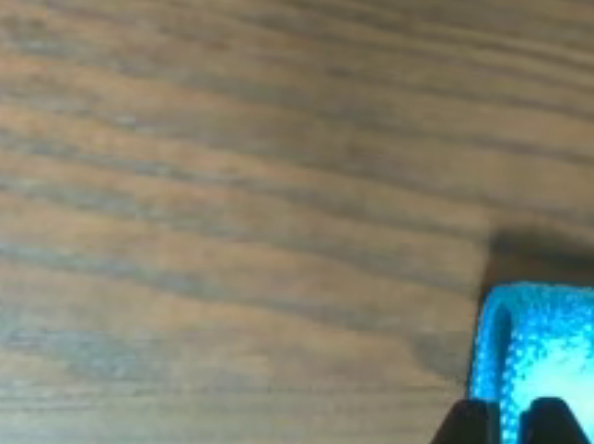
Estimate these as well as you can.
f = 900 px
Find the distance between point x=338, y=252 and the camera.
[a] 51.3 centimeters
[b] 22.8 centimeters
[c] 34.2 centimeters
[b] 22.8 centimeters
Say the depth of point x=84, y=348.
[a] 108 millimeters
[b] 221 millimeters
[b] 221 millimeters
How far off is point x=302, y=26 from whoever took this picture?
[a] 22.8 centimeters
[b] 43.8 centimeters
[a] 22.8 centimeters
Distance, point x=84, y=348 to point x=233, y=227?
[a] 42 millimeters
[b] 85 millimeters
[a] 42 millimeters
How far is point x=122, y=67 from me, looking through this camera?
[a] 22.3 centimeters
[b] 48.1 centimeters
[a] 22.3 centimeters
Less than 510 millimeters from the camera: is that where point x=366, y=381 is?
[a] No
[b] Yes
[b] Yes
